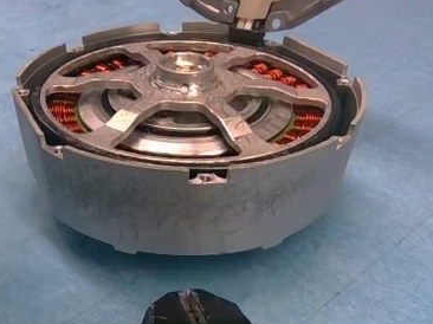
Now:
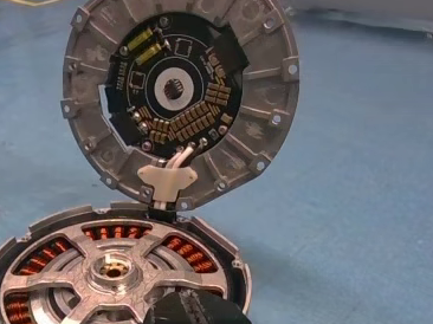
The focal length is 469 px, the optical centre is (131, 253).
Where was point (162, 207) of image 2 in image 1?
[247, 27]
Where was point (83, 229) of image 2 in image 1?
[147, 47]
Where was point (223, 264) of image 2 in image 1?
[324, 82]
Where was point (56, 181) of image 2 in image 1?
hidden
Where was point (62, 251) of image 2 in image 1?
[119, 67]
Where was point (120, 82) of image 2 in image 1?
out of view
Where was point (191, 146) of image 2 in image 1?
out of view
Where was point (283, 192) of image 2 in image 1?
[386, 60]
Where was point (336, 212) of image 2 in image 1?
out of view
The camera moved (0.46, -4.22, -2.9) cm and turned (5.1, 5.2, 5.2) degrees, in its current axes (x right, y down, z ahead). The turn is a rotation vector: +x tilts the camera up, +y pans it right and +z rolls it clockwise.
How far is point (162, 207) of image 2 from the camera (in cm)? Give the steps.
In image 1: (247, 27)
Lens distortion: small
Corrected for the turn = (247, 27) rotated by (-5.1, -5.2, -5.2) degrees = (181, 72)
Parallax in y = 72 - 207 = -135 px
Pixels from centre = 72 - 253 = -181 px
Depth = (focal length * move down - pixels from centre * move ahead) / parallax = (469 * (-4.22) - (-181) * (-2.9)) / (-135) = (-1979.18 - 524.9) / (-135) = -2504.08 / (-135) = 18.5 cm
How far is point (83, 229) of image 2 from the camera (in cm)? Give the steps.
In image 1: (147, 47)
Lens distortion: small
Corrected for the turn = (147, 47) rotated by (-5.1, -5.2, -5.2) degrees = (88, 96)
Parallax in y = 96 - 229 = -133 px
Pixels from centre = 96 - 253 = -157 px
Depth = (focal length * move down - pixels from centre * move ahead) / parallax = (469 * (-4.22) - (-157) * (-2.9)) / (-133) = (-1979.18 - 455.3) / (-133) = -2434.48 / (-133) = 18.3 cm
